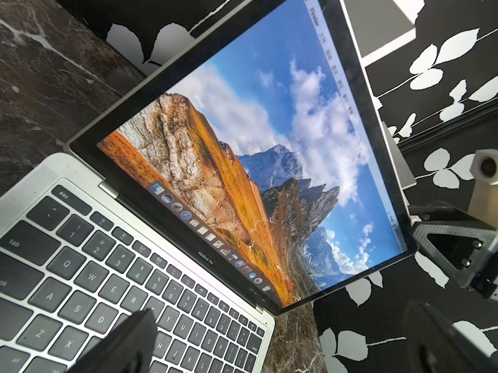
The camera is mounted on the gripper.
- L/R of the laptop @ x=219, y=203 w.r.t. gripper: left
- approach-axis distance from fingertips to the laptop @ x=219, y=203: 0.126 m
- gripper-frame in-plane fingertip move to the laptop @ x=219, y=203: 0.048 m left, then 0.028 m down
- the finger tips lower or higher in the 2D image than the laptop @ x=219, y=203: lower
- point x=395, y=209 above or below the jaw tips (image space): above
